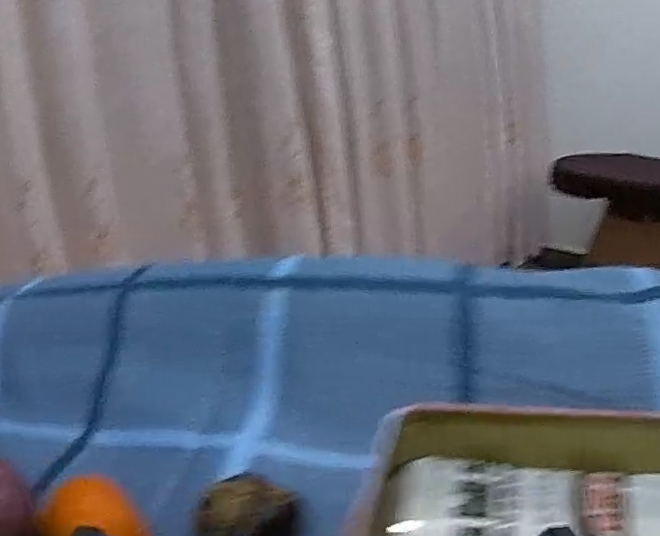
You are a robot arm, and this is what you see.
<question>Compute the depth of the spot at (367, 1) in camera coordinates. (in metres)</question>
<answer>~1.57 meters</answer>
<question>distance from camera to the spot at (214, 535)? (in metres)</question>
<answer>~0.20 meters</answer>
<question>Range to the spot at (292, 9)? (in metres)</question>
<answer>~1.39 meters</answer>
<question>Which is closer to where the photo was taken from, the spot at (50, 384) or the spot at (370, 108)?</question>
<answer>The spot at (50, 384)</answer>
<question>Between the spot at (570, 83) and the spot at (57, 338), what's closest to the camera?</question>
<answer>The spot at (57, 338)</answer>
